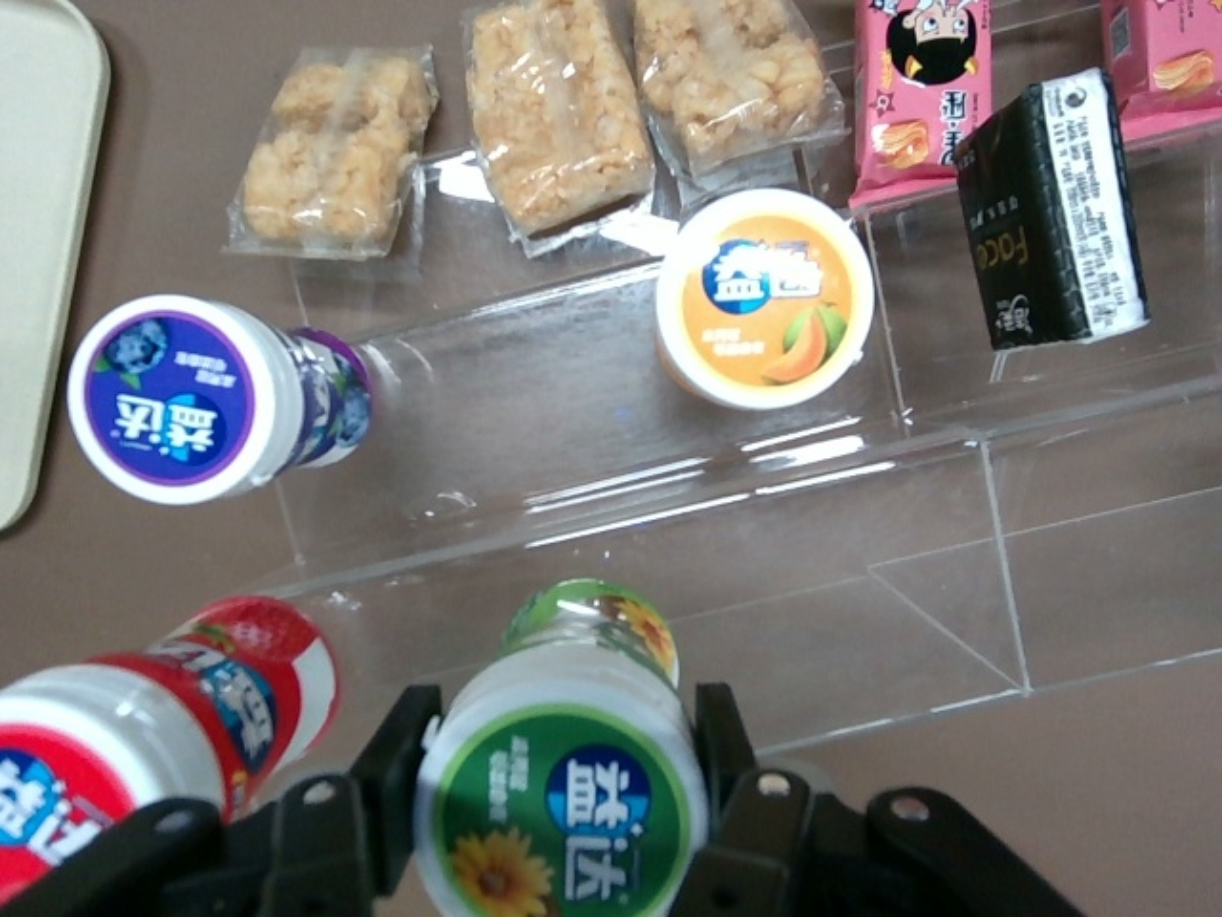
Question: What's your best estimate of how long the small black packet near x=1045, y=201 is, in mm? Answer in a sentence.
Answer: The overall length of the small black packet near x=1045, y=201 works out to 71 millimeters.

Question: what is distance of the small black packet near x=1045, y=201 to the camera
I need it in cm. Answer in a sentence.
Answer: The small black packet near x=1045, y=201 sits 20.8 centimeters from the camera.

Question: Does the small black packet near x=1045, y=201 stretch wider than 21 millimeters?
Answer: yes

